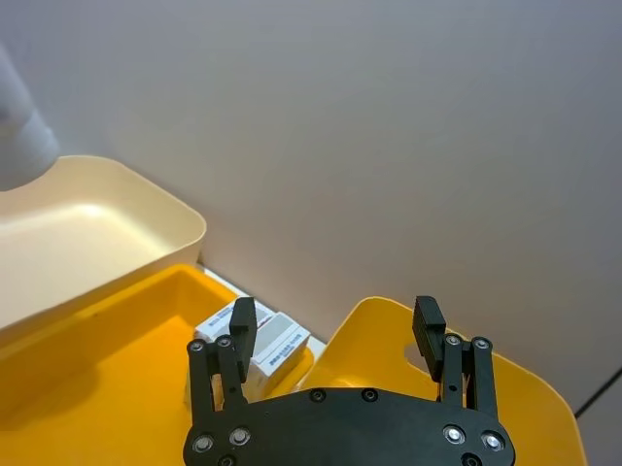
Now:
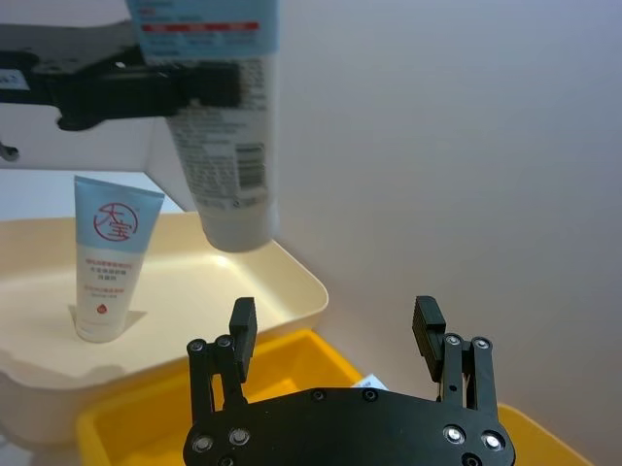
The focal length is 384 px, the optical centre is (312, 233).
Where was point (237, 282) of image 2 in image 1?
[114, 228]
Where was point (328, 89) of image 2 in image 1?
out of view
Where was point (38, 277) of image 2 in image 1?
out of view
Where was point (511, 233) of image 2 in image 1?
[365, 127]
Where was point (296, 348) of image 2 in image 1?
[173, 284]
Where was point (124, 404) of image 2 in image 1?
out of view
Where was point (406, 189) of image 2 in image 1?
[261, 97]
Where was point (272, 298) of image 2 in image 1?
[155, 239]
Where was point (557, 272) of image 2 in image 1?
[410, 160]
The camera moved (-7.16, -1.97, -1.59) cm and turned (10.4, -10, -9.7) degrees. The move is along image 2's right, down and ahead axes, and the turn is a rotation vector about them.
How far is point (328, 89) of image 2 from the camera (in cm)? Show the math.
In image 1: out of view, so can't triangulate
Depth ≈ 49.8 cm
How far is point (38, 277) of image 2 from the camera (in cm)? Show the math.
In image 1: out of view, so can't triangulate
Depth ≈ 45.9 cm
